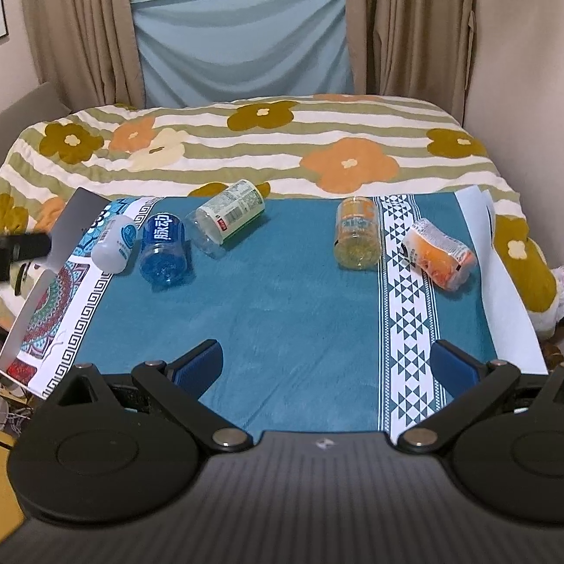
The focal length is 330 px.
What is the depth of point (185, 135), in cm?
106.4
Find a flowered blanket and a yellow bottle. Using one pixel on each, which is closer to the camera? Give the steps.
Flowered blanket: pixel (327, 146), depth: about 97.3 cm
Yellow bottle: pixel (356, 241), depth: about 38.5 cm
Compare the depths: 38.5 < 97.3
Closer to the camera: yellow bottle
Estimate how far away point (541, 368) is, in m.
0.25
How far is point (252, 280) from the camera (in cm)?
41.3
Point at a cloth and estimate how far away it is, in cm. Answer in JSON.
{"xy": [91, 70], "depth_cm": 110.3}
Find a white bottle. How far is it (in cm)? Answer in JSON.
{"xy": [112, 248], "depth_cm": 39.4}
